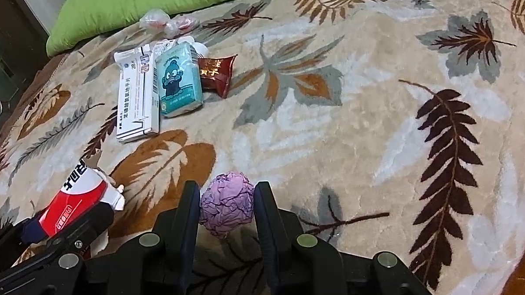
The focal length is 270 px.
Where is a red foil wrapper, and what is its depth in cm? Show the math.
Location: (215, 71)
Edges: (216, 58), (219, 95)
Span in pixels = sqrt((219 - 216)**2 + (95 - 58)**2) = 37 px
True span ~ 4.2 cm
Distance from the camera = focal length * true span / span in pixels = 270 * 4.2 / 37 = 30.6 cm
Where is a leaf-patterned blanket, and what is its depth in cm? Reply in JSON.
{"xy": [407, 112], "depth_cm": 19.2}
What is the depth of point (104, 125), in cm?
35.1
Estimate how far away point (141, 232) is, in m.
0.208
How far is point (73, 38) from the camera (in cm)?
63.9
